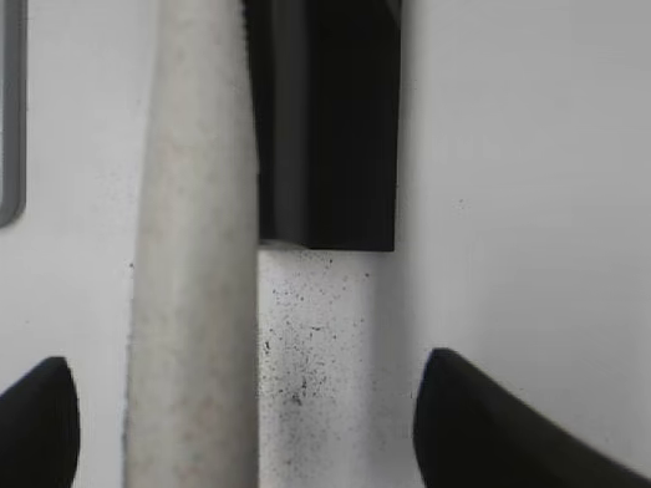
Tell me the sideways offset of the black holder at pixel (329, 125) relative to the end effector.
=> Maybe 3.0 cm to the right.
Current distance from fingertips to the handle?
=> Roughly 4.6 cm.
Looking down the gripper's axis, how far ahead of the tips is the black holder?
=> Close to 11.5 cm.
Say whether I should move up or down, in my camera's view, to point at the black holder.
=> Move up in the image.
